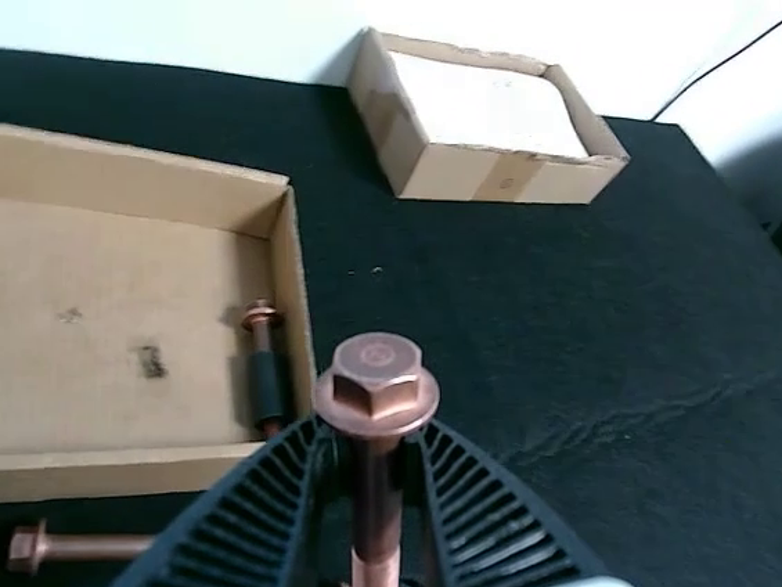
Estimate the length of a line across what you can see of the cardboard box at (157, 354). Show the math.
Real span ≈ 14.6 cm
Opposite edges: (157, 152), (157, 492)
Apparent span = 492 - 152 = 340 px
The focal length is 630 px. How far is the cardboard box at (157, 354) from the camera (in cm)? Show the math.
Depth = focal length * real span / apparent span = 630 * 14.6 / 340 = 27.1 cm
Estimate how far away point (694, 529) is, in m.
0.36
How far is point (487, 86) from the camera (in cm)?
44.0
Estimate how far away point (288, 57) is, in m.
0.41
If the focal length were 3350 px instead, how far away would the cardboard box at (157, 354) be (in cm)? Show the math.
Depth = focal length * real span / apparent span = 3350 * 14.6 / 340 = 143.9 cm
